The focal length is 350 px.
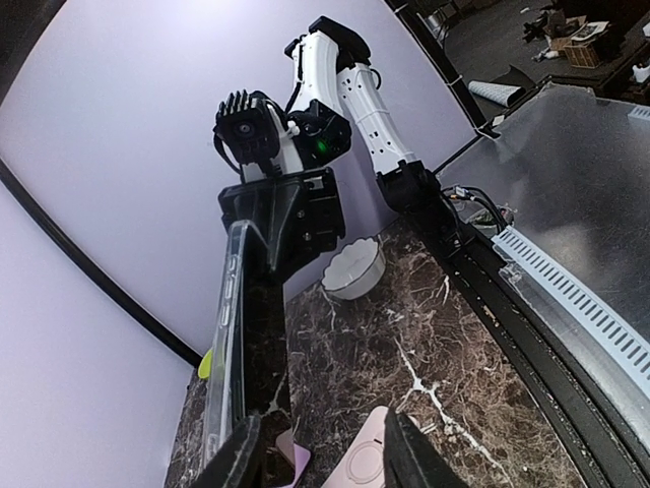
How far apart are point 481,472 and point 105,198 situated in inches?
36.85

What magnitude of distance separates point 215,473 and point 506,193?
0.616 metres

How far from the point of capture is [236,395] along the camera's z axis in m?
0.140

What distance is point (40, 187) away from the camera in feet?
2.444

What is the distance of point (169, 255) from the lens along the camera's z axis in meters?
0.857

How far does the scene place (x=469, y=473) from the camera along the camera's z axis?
274 millimetres

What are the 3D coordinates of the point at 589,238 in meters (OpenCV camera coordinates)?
(0.354, -0.009, 0.357)

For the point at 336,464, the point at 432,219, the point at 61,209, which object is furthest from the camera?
the point at 61,209

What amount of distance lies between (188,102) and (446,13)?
609 mm

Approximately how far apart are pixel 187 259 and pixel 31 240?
452 millimetres

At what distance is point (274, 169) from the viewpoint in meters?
0.275

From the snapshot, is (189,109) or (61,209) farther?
(61,209)

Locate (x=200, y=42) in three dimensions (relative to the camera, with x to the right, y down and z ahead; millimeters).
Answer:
(-251, -437, 637)

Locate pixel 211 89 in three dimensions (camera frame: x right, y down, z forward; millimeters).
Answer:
(-229, -337, 687)

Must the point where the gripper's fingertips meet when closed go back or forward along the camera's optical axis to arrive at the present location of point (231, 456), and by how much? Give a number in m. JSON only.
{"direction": "back", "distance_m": 0.024}

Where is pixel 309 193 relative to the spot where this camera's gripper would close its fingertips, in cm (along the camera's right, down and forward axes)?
(-0.8, -9.5, 18.6)

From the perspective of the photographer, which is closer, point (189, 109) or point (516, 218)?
point (516, 218)

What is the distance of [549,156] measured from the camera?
523mm

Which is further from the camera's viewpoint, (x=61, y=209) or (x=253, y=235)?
(x=61, y=209)

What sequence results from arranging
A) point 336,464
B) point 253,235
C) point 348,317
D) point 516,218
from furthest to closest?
point 348,317, point 516,218, point 336,464, point 253,235

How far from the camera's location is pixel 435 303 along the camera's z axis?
496mm

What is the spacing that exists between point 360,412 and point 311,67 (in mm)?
479

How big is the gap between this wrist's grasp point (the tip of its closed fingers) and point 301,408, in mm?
477

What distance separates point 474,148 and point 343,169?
12.38 inches

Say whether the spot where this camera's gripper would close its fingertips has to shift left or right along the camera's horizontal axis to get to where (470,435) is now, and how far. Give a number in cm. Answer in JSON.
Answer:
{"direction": "right", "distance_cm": 16.0}

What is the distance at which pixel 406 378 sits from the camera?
429mm

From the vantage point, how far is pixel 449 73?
679 millimetres
